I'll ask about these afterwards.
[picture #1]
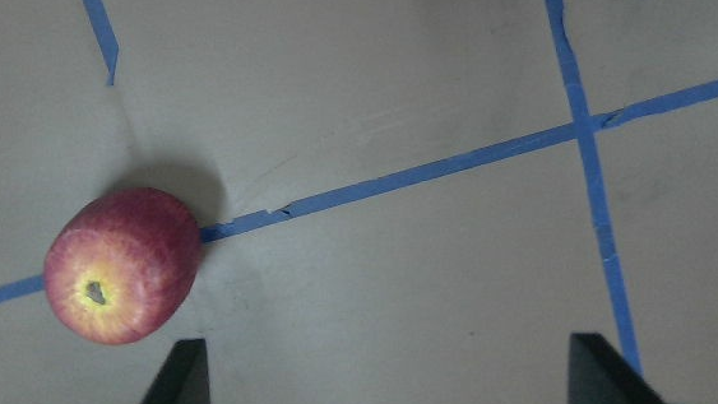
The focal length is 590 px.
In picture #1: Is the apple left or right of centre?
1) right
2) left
2)

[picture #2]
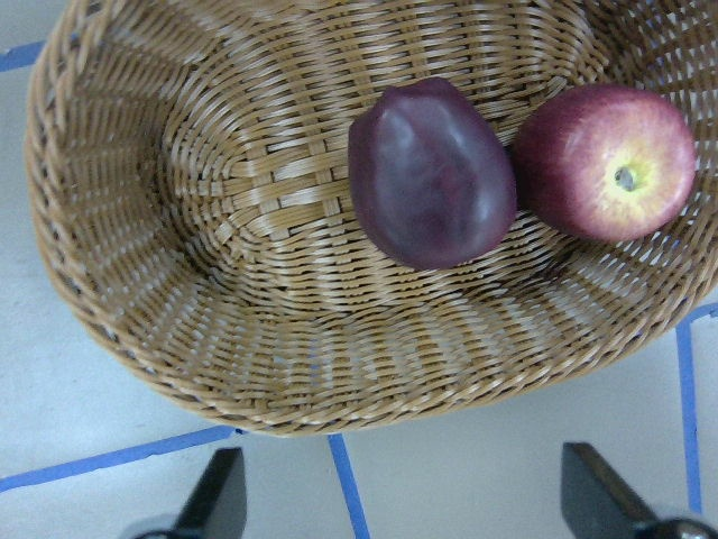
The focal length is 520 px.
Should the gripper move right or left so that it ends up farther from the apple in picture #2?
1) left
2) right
1)

